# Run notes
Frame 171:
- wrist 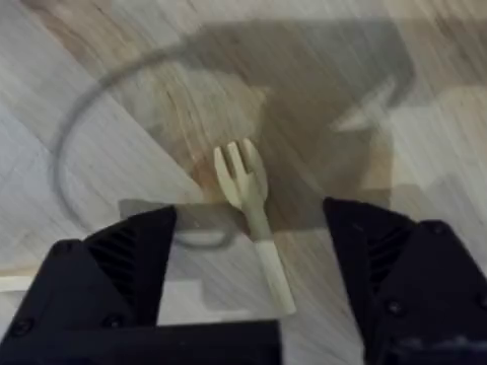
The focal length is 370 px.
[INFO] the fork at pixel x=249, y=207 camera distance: 21 cm.
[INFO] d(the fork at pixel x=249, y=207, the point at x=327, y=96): 7 cm.
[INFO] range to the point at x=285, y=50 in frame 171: 18 cm.
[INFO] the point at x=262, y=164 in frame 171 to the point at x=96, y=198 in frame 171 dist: 9 cm.
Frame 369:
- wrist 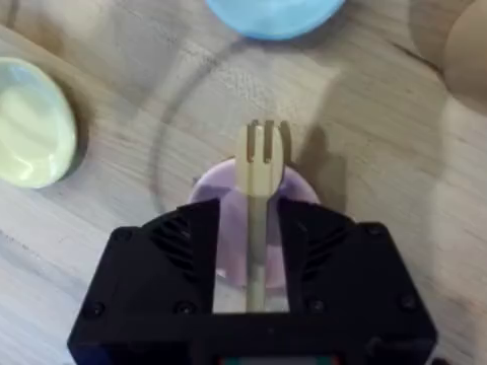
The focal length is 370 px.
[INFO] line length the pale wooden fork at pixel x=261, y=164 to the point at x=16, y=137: 16 cm.
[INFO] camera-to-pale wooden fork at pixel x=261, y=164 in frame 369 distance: 20 cm.
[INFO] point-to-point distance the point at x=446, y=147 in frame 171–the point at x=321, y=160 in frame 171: 7 cm.
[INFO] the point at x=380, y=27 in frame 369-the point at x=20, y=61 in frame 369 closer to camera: The point at x=380, y=27 in frame 369.
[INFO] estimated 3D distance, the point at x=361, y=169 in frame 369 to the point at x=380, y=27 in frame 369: 7 cm.
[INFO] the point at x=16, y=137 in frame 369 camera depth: 24 cm.
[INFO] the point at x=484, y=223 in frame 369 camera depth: 19 cm.
